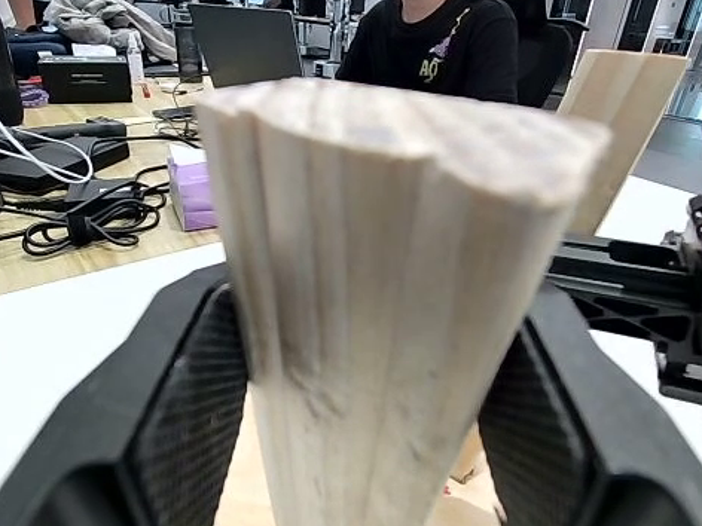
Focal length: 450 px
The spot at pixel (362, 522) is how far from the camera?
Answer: 9.3 centimetres.
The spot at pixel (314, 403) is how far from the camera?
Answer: 7.7 centimetres.
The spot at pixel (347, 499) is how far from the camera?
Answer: 8.9 centimetres.
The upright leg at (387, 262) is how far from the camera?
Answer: 5.7 centimetres.
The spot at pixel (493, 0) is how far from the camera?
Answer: 99.6 centimetres.
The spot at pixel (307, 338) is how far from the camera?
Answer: 6.9 centimetres.
